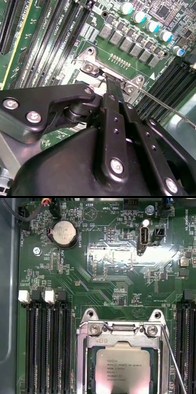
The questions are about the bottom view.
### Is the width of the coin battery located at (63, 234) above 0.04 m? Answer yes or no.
No

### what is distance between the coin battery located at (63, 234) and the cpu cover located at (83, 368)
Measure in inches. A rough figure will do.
4 in

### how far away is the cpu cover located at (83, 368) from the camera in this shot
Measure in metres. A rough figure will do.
0.16 m

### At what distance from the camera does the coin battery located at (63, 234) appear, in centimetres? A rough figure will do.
16 cm

